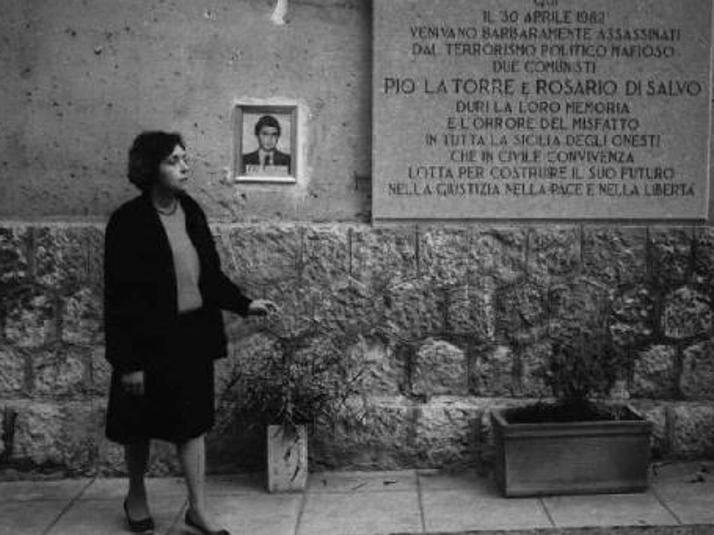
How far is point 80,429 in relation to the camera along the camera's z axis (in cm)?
480

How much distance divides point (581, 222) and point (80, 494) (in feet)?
10.5

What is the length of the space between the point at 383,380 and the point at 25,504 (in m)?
2.02

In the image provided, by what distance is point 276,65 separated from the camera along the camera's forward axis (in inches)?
187

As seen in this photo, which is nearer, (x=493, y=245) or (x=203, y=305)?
(x=203, y=305)

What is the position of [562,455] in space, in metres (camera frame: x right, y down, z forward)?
(1.09, 1.00, 4.30)

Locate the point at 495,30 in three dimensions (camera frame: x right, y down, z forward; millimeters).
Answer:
(796, -1366, 4702)

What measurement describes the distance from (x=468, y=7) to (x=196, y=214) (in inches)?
78.3

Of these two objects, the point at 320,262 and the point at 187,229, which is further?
the point at 320,262

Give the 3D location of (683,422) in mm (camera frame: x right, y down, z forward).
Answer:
(1916, 913, 4744)

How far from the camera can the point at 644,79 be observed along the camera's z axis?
4710 mm

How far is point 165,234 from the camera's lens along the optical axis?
3832 millimetres

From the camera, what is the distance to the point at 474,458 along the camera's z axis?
4757 millimetres

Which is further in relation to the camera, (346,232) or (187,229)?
(346,232)

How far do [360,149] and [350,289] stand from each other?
81 cm

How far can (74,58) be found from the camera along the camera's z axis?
477 centimetres

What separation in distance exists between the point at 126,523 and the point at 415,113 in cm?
267

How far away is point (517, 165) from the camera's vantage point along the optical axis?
15.6 feet

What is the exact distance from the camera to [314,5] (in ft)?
15.5

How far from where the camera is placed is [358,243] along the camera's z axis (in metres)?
4.78

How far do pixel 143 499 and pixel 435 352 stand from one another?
1792mm
